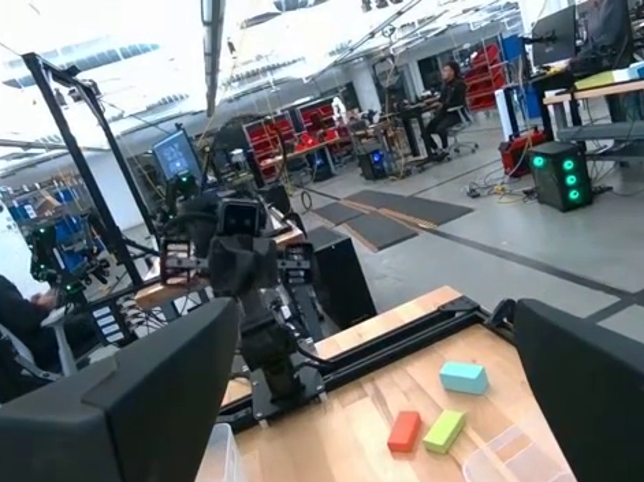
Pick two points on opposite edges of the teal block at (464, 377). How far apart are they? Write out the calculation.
Actual size ≈ 6.8 cm
Opposite edges: (440, 375), (488, 380)
Size in the image = √((488 - 440)² + (380 - 375)²) = 48 px
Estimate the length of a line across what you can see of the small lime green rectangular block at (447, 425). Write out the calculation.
Actual size ≈ 6.4 cm
Opposite edges: (431, 451), (457, 411)
Size in the image = √((457 - 431)² + (451 - 411)²) = 48 px
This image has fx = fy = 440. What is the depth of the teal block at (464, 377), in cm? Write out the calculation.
Depth = focal length × actual size / size in the image = 440 × 6.8 / 48 = 62.3 cm
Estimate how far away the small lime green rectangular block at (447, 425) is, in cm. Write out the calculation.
Depth = focal length × actual size / size in the image = 440 × 6.4 / 48 = 58.7 cm
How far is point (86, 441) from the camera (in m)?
0.052
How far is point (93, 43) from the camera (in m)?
4.410
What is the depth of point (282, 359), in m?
0.724
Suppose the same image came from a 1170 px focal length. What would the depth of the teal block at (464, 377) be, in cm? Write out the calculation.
Depth = focal length × actual size / size in the image = 1170 × 6.8 / 48 = 165.8 cm
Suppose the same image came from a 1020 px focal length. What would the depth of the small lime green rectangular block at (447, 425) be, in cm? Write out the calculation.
Depth = focal length × actual size / size in the image = 1020 × 6.4 / 48 = 136.0 cm
